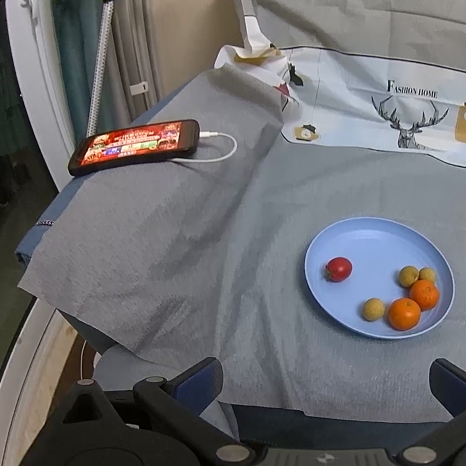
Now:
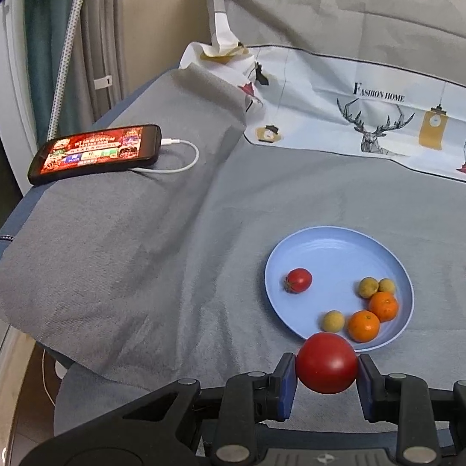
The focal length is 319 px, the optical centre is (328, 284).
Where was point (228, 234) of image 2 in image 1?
[268, 226]
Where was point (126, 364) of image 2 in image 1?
[162, 345]
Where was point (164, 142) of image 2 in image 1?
[203, 134]
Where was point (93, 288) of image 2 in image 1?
[131, 268]
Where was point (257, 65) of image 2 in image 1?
[290, 66]
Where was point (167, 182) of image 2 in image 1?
[207, 172]
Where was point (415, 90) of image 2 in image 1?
[447, 86]
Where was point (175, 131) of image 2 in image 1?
[213, 126]
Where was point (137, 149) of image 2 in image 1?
[175, 141]
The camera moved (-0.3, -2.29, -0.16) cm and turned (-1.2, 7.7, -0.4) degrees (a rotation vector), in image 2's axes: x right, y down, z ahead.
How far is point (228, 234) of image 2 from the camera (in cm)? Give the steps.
Same point in image 1: (268, 226)
Lens distortion: too large to triangulate
Depth by eye: about 44.0 cm
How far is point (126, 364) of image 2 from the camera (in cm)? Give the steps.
Same point in image 1: (162, 345)
Lens distortion: too large to triangulate
Depth by eye: about 24.5 cm
